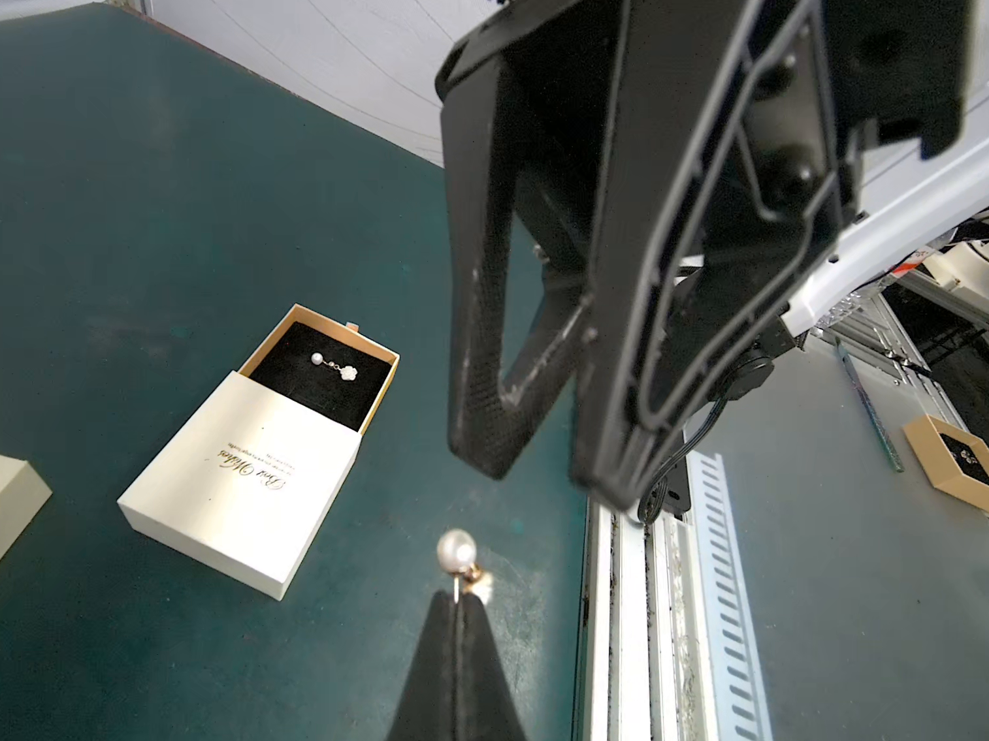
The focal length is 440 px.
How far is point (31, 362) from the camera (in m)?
0.271
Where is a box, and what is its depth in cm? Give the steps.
Position in the image: (234, 494)
Edges: (201, 404), (344, 479)
Size in the image = √((344 - 201)² + (479 - 404)²) = 161 px
True size ≈ 9.1 cm
Depth = focal length × true size / size in the image = 440 × 9.1 / 161 = 24.9 cm
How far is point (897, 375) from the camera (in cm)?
63.7
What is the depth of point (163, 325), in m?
0.314
